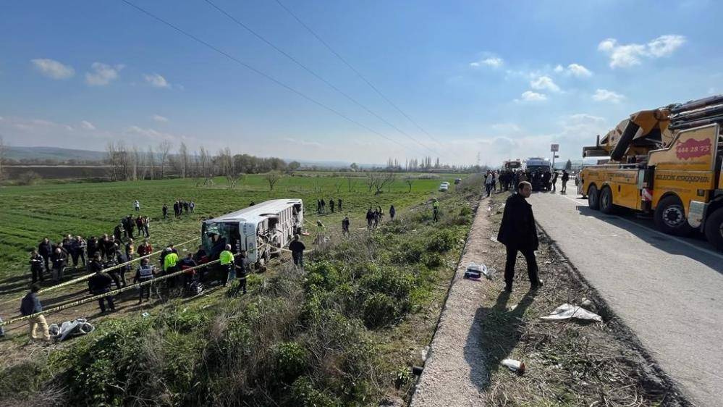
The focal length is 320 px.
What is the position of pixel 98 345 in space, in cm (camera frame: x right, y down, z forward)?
(-405, 218, 500)

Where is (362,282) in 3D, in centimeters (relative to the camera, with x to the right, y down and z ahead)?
(1, 149, 618)

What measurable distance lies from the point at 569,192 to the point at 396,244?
1671 centimetres

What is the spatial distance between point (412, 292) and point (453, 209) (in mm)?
11965

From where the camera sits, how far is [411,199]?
4472 centimetres

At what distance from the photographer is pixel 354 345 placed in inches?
158

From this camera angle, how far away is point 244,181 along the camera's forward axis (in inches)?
3100

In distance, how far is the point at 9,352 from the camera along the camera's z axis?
7707 mm

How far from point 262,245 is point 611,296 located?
12231 mm

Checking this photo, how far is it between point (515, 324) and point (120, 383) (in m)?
5.61

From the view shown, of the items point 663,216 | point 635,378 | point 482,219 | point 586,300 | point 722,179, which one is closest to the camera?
point 635,378

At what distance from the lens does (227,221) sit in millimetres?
13039

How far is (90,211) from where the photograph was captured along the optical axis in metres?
31.8

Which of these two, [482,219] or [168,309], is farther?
[482,219]

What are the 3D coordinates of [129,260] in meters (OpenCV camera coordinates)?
(-9.63, 2.35, 13.46)

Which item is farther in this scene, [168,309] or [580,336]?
[168,309]

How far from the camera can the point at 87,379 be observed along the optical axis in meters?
4.57

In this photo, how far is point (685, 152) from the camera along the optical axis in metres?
8.53

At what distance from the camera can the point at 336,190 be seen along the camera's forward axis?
56.5m

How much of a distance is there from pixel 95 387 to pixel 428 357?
457 centimetres

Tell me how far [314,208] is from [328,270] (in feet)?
96.9

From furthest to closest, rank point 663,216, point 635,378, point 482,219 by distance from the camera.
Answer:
point 482,219 > point 663,216 > point 635,378

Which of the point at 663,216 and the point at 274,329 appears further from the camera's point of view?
the point at 663,216
